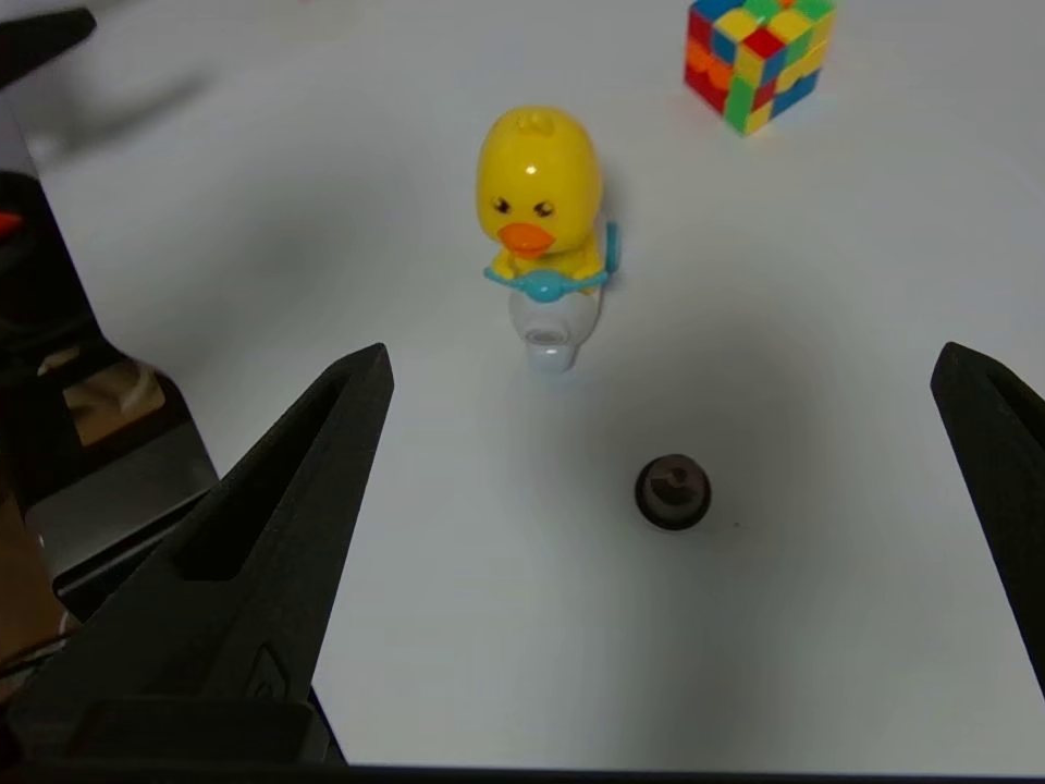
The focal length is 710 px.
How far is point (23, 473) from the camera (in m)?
0.459
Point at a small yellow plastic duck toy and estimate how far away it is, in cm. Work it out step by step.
Position in the image: (537, 164)
Endpoints: (476, 195), (601, 192)
Span in pixels = √((601 - 476)² + (195 - 192)²) = 125 px
True span ≈ 4.9 cm
Distance = focal length · true span / span in pixels = 710 · 4.9 / 125 = 27.8 cm
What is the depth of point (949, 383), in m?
0.113
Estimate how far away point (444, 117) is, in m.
0.422
